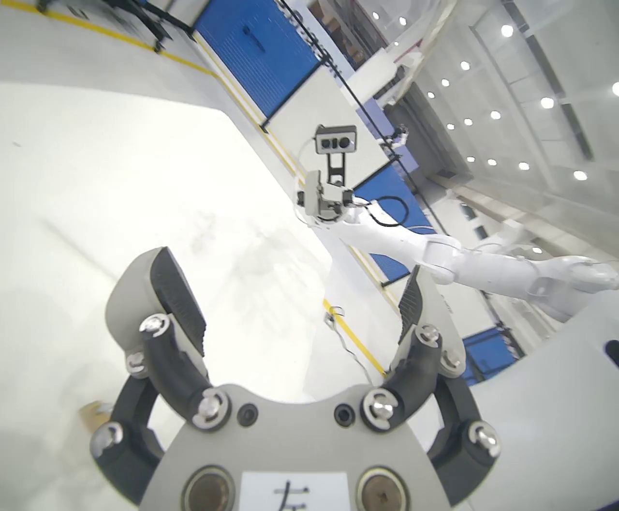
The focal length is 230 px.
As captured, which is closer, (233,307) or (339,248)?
(233,307)

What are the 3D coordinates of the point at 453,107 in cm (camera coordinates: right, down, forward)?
(405.9, -397.7, 589.7)

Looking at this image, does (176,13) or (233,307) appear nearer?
(233,307)

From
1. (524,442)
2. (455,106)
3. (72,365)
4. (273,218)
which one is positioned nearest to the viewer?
(72,365)

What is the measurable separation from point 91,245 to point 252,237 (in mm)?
288

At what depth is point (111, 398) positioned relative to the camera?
0.198 metres

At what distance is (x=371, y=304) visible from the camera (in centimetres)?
307.4

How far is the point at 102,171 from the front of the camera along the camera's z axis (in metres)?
0.292

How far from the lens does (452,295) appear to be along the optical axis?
3.760 meters

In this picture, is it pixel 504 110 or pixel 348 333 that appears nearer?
pixel 348 333

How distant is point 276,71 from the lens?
2793mm

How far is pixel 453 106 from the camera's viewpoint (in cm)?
585.1

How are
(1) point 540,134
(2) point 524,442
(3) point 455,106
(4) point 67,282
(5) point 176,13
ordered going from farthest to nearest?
(3) point 455,106 → (1) point 540,134 → (5) point 176,13 → (2) point 524,442 → (4) point 67,282

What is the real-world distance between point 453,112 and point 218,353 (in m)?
8.192

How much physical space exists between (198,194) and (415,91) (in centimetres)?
820.3

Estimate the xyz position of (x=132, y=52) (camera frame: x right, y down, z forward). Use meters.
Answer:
(-1.308, -1.586, 1.647)

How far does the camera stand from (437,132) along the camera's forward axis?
6676 millimetres

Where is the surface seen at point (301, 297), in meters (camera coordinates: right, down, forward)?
(0.000, 0.097, 0.553)

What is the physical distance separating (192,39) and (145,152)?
3.722 metres

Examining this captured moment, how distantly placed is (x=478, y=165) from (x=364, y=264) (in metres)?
5.730

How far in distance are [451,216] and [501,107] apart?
2717 millimetres

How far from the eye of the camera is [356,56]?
6.321 metres

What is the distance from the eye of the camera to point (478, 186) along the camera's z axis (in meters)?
6.346
